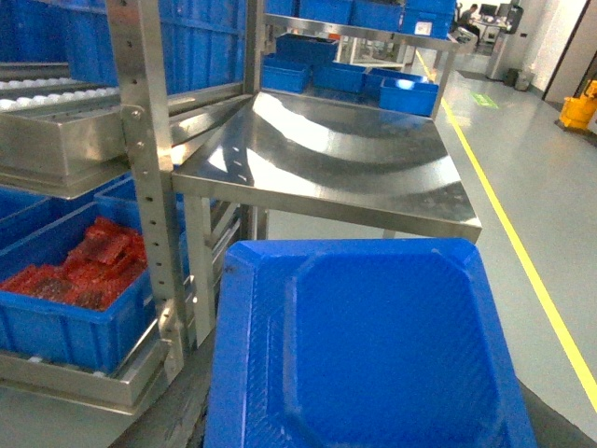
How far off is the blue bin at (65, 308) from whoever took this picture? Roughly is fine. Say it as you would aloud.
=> seven hundred thirty-five millimetres
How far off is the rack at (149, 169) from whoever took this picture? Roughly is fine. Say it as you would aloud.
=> six hundred twenty-three millimetres
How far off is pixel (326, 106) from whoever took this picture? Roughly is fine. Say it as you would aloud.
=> one thousand one hundred twenty-one millimetres
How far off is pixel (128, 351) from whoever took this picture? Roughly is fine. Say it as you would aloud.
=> eight hundred fifty-one millimetres
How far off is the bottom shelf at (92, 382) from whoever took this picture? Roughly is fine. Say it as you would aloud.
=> seven hundred eighty-four millimetres
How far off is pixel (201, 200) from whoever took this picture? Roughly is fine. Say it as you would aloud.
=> six hundred ninety-seven millimetres
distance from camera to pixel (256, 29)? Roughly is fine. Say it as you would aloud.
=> one thousand seventy-two millimetres
